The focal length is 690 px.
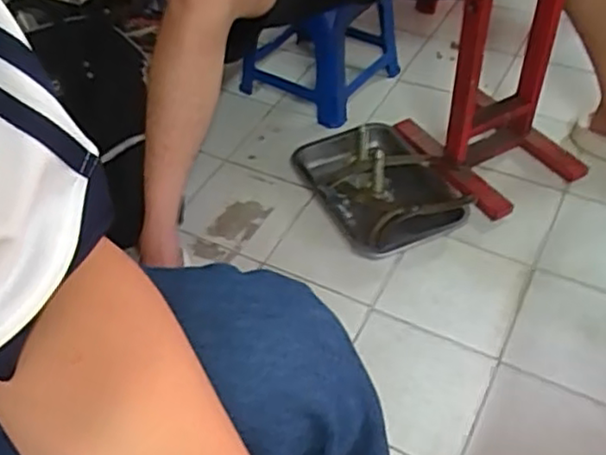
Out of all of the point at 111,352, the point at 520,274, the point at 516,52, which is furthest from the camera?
the point at 516,52

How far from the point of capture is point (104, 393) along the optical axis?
309 mm

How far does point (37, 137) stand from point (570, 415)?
2.864ft

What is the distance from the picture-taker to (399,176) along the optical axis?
1.275 meters

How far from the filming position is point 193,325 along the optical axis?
15.39 inches

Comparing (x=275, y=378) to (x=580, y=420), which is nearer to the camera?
(x=275, y=378)

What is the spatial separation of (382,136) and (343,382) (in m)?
0.906

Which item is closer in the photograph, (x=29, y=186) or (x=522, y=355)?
(x=29, y=186)

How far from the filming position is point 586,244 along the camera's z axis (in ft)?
3.811

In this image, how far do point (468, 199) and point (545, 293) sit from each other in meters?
0.190

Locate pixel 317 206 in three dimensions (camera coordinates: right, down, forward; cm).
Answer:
(2.4, -3.7, 121.0)

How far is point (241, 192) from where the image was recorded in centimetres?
125.7

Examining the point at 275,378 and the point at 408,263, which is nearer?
the point at 275,378

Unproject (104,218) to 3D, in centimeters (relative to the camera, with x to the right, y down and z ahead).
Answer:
(-10.4, -0.5, 35.5)

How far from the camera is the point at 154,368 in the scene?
0.323m

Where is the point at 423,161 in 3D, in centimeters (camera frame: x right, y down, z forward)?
(21.2, -11.9, 124.0)

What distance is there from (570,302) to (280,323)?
797mm

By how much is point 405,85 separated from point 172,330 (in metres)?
1.153

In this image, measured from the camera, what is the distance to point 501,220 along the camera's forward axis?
119.2cm

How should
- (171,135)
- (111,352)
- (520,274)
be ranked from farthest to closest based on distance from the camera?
(520,274) → (171,135) → (111,352)

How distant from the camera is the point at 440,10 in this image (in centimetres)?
157.8

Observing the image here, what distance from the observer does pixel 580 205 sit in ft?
3.977

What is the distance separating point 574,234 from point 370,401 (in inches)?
32.08
